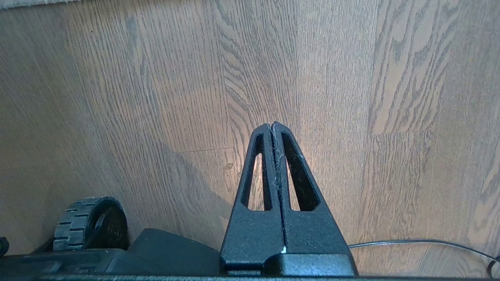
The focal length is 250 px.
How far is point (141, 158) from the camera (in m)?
0.485
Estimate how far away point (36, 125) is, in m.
0.460
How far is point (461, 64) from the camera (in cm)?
40.9
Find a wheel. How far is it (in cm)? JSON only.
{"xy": [88, 222], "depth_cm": 42.4}
